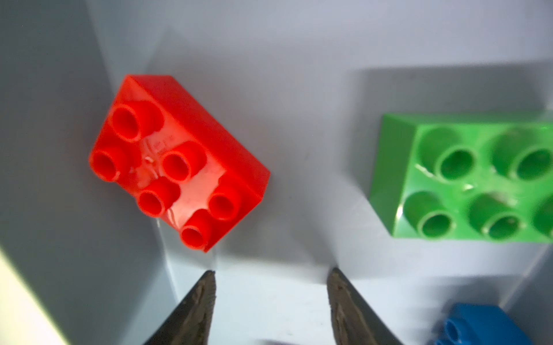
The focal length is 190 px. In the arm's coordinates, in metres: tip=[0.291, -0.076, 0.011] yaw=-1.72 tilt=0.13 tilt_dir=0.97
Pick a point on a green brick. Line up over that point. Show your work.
Green brick: at (463, 176)
Where the gripper would land: (274, 272)
Offset right in the image ~ 0.049 m
Offset up in the image ~ 0.064 m
Image right, in the arm's axes = (cos(yaw), sin(yaw)) = (cos(-1.72), sin(-1.72)) = (-0.149, -0.989)
Image up, in the arm's axes = (-sin(yaw), cos(yaw)) = (0.989, -0.149)
Move = offset right * image right + offset up * image up = 0.049 * (-0.149, -0.989) + 0.064 * (0.989, -0.149) = (0.056, -0.058) m
New position = tip + move = (0.291, -0.076) + (0.056, -0.058) = (0.347, -0.134) m
Length of the move = sqrt(0.056**2 + (-0.058)**2) = 0.081 m
Lined up before moving (within 0.02 m)? 0.081 >= 0.02, so no
